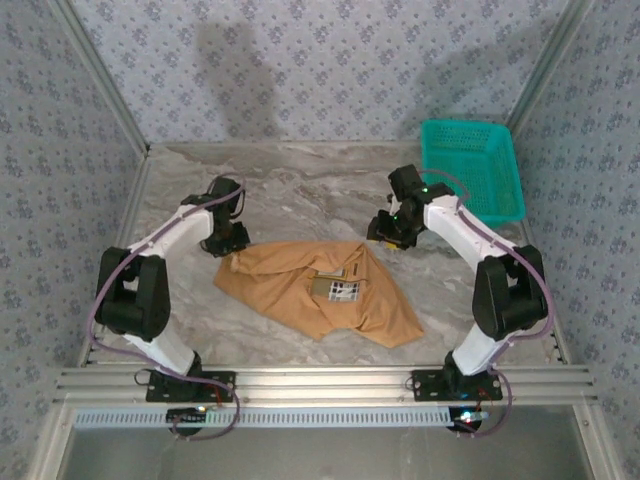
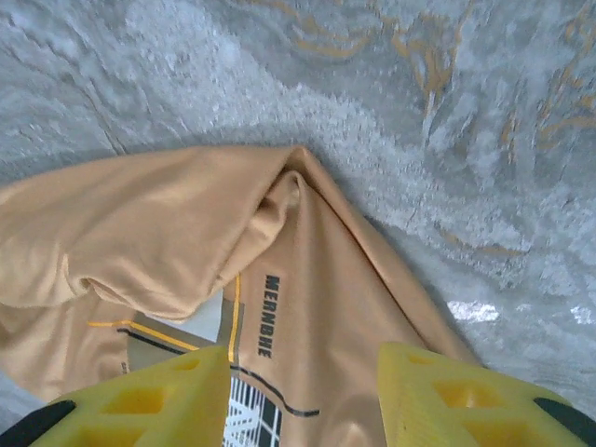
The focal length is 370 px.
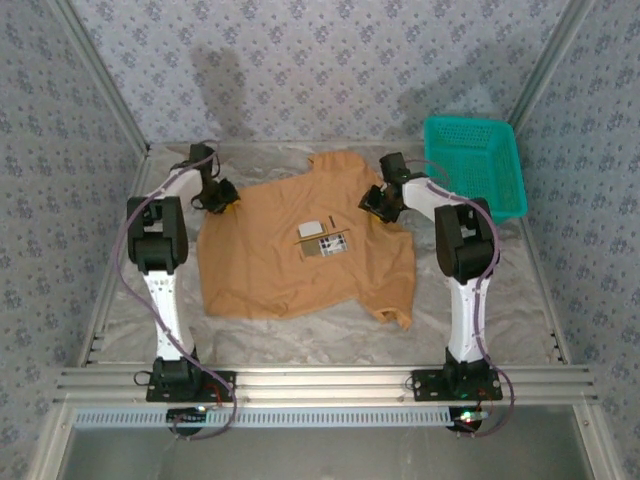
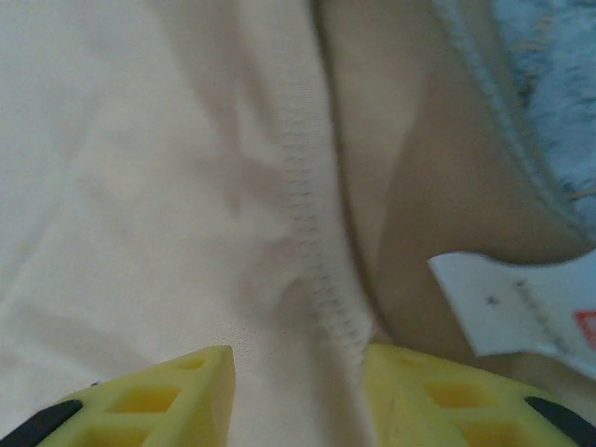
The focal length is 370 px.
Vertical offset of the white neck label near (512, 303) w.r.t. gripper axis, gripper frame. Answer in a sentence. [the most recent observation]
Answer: I'd say 2.4 cm up.
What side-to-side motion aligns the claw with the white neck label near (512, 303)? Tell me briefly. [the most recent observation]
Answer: Maybe 4.4 cm to the right.
